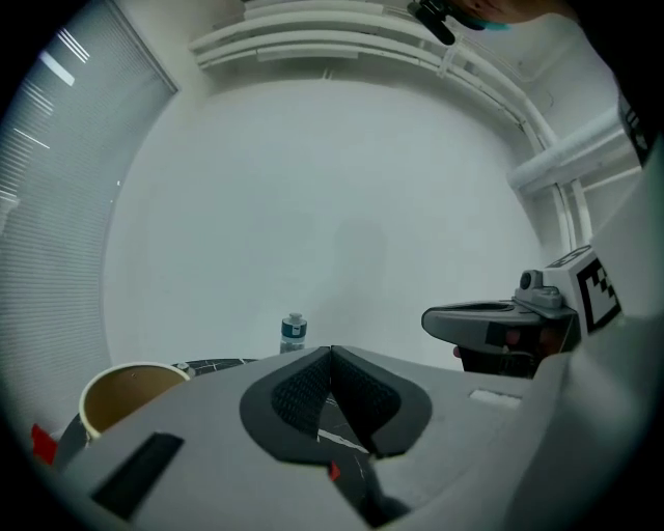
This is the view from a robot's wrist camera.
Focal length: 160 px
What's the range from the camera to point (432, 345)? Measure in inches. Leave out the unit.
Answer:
27.2
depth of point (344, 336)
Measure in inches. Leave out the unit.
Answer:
26.6
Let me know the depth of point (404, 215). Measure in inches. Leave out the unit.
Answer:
29.1
